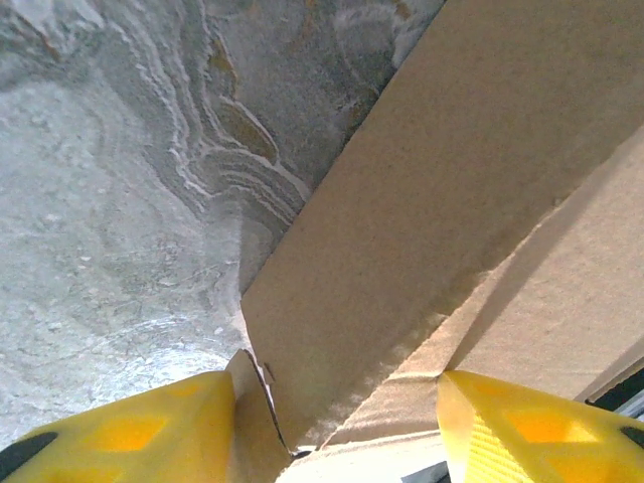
need distance the surface at (289, 265) to the surface at (8, 226)
A rough figure will do.
=> It's about 2 in.
I'd like the distance from the camera to the surface at (255, 401). A rough figure will do.
=> Its depth is about 3 in.
How far does the camera sit from the surface at (302, 75)? A rough figure will do.
=> Somewhere near 3 in.
please estimate depth for the surface at (269, 318)
A rough figure will do.
=> I'd estimate 3 in.
Camera-to-surface at (8, 226) range? A rough figure will do.
=> 3 in from the camera.
